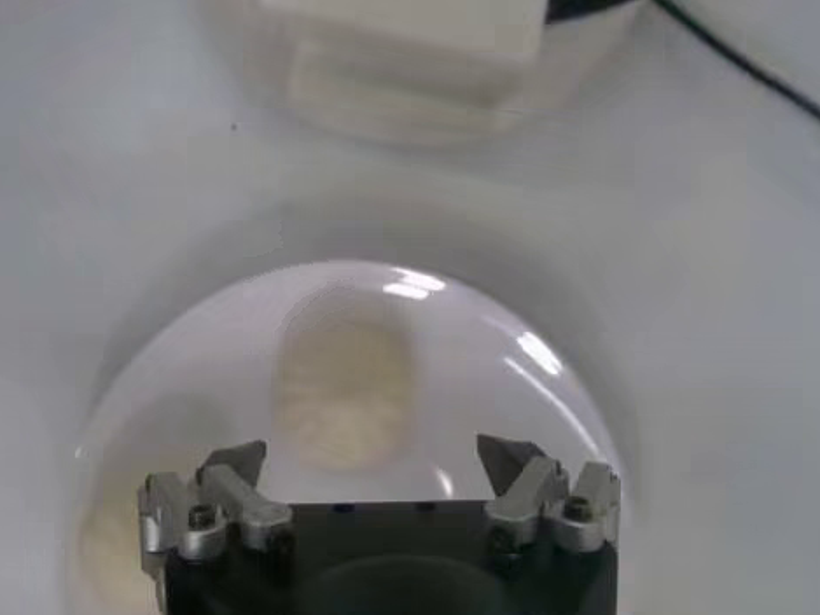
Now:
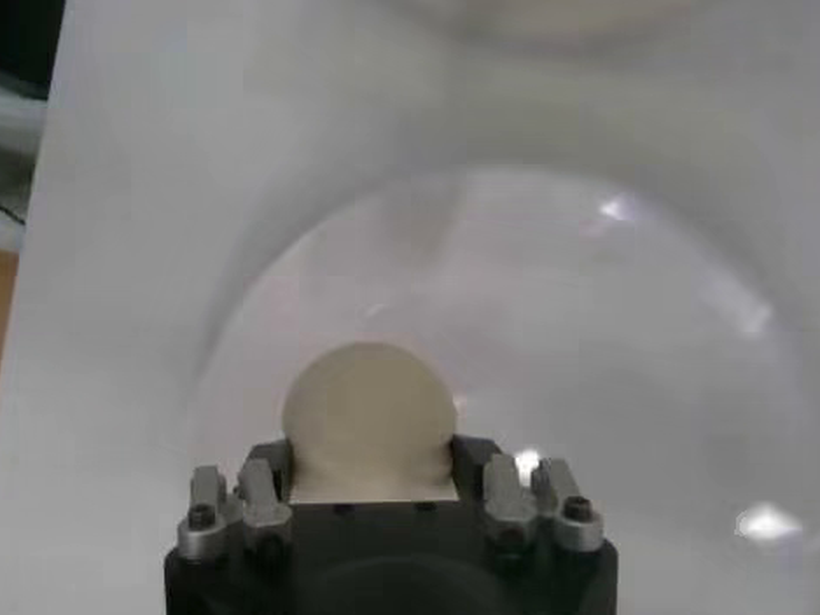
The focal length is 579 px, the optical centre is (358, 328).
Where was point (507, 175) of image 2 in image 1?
[365, 266]
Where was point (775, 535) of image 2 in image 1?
hidden
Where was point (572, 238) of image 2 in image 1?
[424, 321]
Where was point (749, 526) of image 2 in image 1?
hidden
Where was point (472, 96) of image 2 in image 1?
[343, 190]
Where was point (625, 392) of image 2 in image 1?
[470, 458]
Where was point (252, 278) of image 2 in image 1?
[137, 349]
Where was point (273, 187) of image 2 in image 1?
[159, 266]
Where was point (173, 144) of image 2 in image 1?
[68, 222]
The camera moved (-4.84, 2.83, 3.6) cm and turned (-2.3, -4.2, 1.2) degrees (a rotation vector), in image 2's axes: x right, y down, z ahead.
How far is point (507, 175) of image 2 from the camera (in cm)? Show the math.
In image 1: (365, 266)
Lens distortion: small
With the camera's turn undone = (365, 266) rotated by (2.3, 4.2, -1.2) degrees = (406, 242)
Parallax in x = 406 - 507 = -101 px
Pixels from centre = 406 - 358 = 48 px
Depth = (focal length · move right - pixels from centre · move ahead) / parallax = (579 · (-4.84) - 48 · 3.6) / (-101) = (-2802.36 - 172.8) / (-101) = -2975.16 / (-101) = 29.5 cm
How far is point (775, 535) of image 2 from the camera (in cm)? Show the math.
In image 1: hidden, so can't triangulate
Depth by eye ≈ 29.3 cm
